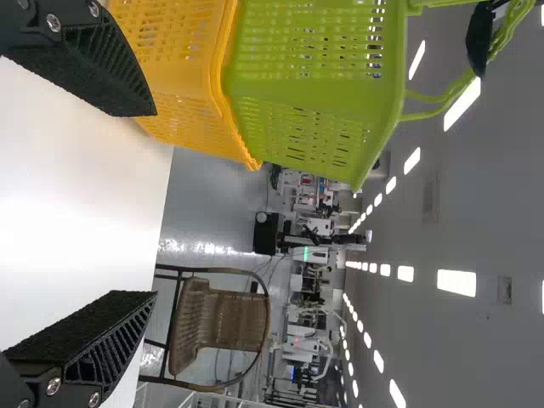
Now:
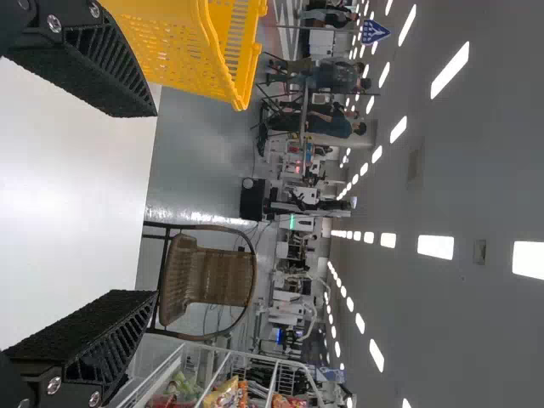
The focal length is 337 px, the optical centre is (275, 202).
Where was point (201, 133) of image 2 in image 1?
[215, 169]
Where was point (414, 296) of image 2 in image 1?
[435, 334]
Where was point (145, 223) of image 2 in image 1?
[158, 265]
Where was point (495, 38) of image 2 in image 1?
[507, 72]
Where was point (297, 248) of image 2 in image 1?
[312, 280]
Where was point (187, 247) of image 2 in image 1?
[199, 290]
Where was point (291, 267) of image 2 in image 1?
[305, 300]
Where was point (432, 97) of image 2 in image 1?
[445, 128]
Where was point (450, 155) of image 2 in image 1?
[468, 188]
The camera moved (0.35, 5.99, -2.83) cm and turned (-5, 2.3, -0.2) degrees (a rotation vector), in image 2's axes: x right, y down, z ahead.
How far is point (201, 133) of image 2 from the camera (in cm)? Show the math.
Match in image 1: (215, 169)
Lens distortion: small
With the camera's turn undone = (215, 169) rotated by (5, -2.3, 0.2) degrees = (200, 138)
Shift in y = 138 - 133 = 5 px, too small to triangulate
Depth ≈ 291.5 cm
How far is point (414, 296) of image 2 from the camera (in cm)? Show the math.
Match in image 1: (435, 334)
Lens distortion: small
With the camera's turn undone = (435, 334) rotated by (5, -2.3, 0.2) degrees = (414, 300)
Shift in y = 300 - 296 = 4 px, too small to triangulate
Depth ≈ 492.0 cm
